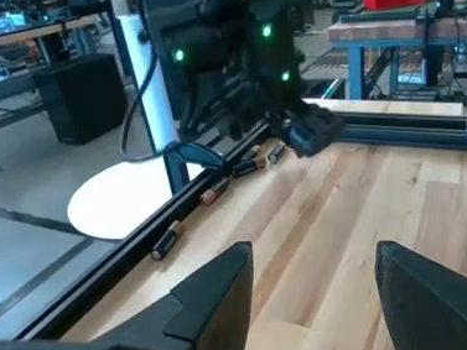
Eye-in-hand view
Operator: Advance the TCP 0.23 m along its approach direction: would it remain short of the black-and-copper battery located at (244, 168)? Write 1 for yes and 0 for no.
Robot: 1
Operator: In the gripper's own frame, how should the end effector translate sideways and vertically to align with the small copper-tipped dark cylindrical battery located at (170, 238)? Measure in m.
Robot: Move 0.124 m to the left and 0.124 m down.
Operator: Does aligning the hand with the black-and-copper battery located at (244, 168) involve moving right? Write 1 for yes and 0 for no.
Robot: 0
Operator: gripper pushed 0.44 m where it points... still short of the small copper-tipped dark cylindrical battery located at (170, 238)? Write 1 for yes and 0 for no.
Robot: 0
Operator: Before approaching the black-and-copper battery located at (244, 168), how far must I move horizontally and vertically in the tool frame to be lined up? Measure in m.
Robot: The in-plane displacement from the gripper axis to the black-and-copper battery located at (244, 168) amounts to 0.062 m to the left and 0.095 m down.
